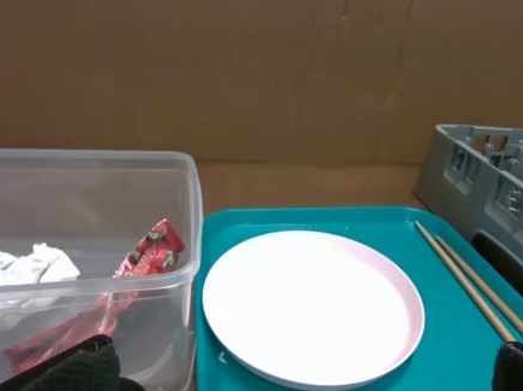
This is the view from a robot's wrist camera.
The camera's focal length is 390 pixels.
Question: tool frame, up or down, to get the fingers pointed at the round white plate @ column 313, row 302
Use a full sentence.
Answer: For pointing at the round white plate @ column 313, row 302, the required vertical shift in the tool frame is down.

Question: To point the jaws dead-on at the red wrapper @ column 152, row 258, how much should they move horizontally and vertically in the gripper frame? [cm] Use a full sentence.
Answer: The alignment correction needed for the red wrapper @ column 152, row 258 in the tool frame is 11.6 centimeters to the left and 8.4 centimeters down.

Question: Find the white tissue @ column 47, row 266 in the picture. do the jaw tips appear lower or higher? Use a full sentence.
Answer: The jaw tips are lower in the picture.

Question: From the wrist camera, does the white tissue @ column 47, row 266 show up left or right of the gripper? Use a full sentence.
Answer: Compared with the jaws, the white tissue @ column 47, row 266 is off to the left.

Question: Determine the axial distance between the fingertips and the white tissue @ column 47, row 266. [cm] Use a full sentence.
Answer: In the pointing direction, the distance still to close between the jaws and the white tissue @ column 47, row 266 is 18.2 centimeters.

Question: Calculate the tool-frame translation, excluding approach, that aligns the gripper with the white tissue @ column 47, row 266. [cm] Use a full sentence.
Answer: The alignment correction needed for the white tissue @ column 47, row 266 in the gripper frame is 20.1 centimeters to the left and 9.3 centimeters down.

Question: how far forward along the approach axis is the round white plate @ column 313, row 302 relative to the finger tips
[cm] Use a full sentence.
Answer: The axial distance from the jaws to the round white plate @ column 313, row 302 is 20.9 centimeters.

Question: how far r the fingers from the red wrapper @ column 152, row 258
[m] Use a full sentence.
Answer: Measured from the fingertips, the red wrapper @ column 152, row 258 is 0.230 meters away.

